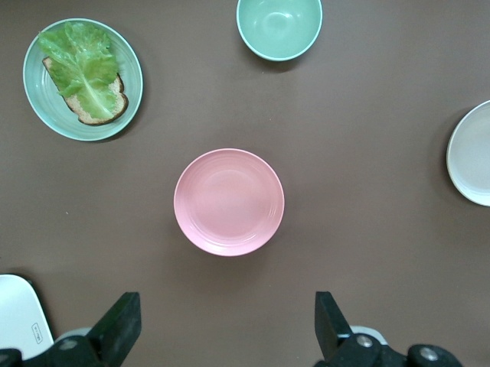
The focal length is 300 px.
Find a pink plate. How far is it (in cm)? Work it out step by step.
Position in the image: (228, 199)
Edges: (174, 202), (283, 202)
Apparent size = 283 - 174 = 109 px
True size ~ 19.7 cm
Depth = focal length * true size / apparent size = 300 * 19.7 / 109 = 54.2 cm
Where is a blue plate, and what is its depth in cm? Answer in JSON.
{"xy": [50, 106], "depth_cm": 51.4}
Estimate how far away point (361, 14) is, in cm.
51.1
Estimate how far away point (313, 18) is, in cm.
48.0
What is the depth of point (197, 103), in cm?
52.9
